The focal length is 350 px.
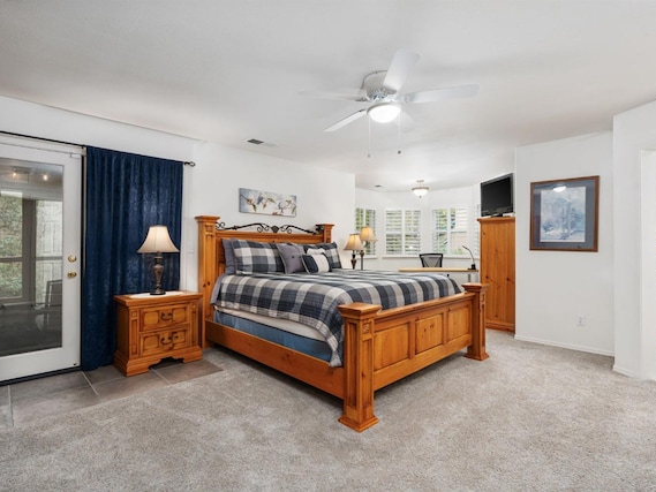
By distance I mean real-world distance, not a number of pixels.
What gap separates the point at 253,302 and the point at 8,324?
7.07ft

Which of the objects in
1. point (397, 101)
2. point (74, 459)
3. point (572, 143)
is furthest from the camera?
point (572, 143)

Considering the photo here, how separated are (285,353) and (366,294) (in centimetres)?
87

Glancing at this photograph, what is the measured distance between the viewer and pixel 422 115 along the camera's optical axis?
345 centimetres

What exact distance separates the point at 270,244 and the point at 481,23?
3.22 meters

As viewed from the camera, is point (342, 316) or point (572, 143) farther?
point (572, 143)

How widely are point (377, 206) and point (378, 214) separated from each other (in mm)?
190

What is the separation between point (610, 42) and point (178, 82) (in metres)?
3.08

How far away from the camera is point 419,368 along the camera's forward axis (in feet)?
9.77

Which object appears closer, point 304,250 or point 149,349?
point 149,349

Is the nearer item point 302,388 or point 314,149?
point 302,388

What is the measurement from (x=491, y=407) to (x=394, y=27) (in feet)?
8.85

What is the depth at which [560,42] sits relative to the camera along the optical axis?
2.20 meters

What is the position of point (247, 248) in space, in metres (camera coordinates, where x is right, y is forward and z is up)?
(-0.97, 4.20, -0.03)

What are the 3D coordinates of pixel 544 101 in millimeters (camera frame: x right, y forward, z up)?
(1945, 3099, 1293)

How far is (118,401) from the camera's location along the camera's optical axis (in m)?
2.72

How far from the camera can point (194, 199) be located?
14.0ft

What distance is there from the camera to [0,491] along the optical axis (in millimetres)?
1720

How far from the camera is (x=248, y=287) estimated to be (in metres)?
3.53

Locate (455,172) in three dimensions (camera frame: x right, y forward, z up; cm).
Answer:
(221, 599, 128)

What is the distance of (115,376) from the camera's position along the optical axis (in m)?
3.26

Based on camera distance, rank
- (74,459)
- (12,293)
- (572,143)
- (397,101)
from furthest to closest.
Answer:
(572,143)
(12,293)
(397,101)
(74,459)

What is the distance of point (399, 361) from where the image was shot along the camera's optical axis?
9.15ft
